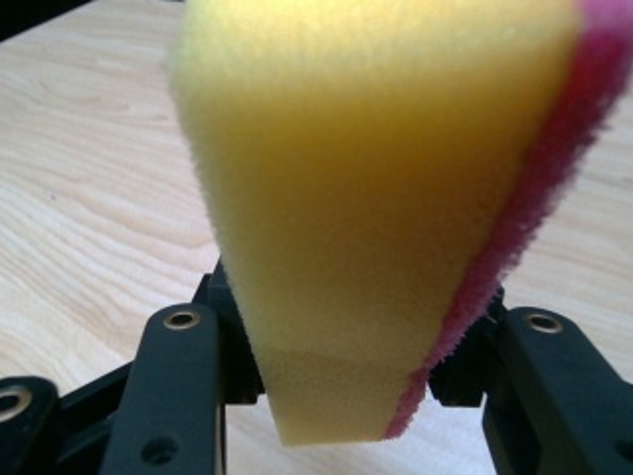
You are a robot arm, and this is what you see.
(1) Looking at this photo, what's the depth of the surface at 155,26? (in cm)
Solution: about 51.9 cm
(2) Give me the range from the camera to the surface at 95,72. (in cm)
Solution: about 44.6 cm
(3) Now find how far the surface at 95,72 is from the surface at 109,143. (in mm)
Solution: about 153 mm
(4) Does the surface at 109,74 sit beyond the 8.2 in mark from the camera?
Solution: yes
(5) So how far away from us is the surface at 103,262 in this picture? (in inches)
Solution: about 10.1 in
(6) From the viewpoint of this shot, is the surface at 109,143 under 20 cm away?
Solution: no
